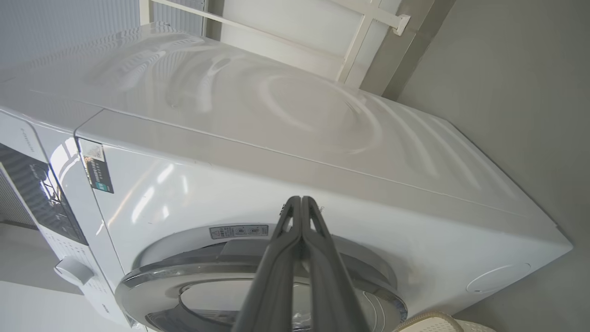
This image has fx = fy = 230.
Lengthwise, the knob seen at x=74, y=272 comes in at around 5 cm.
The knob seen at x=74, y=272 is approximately 3 cm in width.
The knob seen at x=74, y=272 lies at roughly 35 cm from the camera.
